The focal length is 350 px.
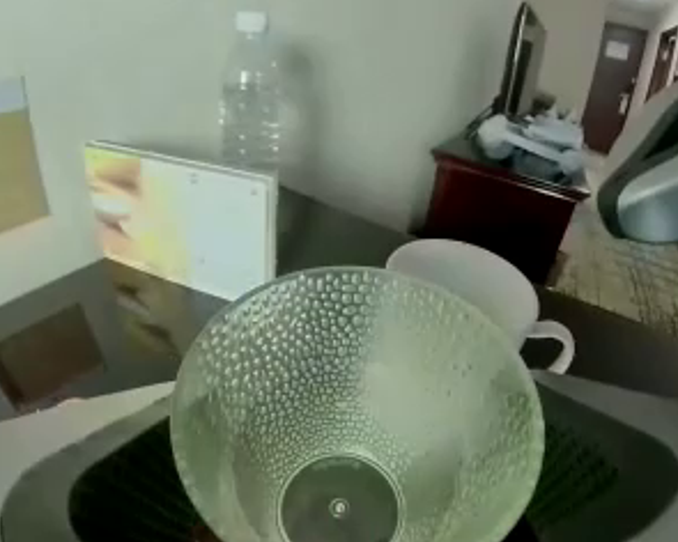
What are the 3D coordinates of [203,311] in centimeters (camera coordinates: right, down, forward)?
(-10.7, 3.4, 26.9)

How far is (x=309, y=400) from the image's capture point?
11.2 cm

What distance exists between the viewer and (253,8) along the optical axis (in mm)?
316

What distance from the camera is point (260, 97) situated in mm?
314

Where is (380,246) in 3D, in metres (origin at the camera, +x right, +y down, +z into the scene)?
(0.044, -0.025, 0.370)

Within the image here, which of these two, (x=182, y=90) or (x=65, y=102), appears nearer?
(x=65, y=102)

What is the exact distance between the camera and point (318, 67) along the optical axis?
45.1cm

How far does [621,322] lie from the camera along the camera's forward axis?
289mm

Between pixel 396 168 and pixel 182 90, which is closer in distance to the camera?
pixel 182 90

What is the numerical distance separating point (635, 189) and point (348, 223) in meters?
0.327

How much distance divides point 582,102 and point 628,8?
1.152m

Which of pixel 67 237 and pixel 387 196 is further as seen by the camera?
pixel 387 196

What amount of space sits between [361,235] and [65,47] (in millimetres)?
334

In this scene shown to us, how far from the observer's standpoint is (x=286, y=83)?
414mm

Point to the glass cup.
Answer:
(357,430)

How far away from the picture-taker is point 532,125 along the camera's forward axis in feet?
3.635

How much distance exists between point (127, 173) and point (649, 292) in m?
2.310

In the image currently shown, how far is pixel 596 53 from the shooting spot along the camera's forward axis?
264.5cm
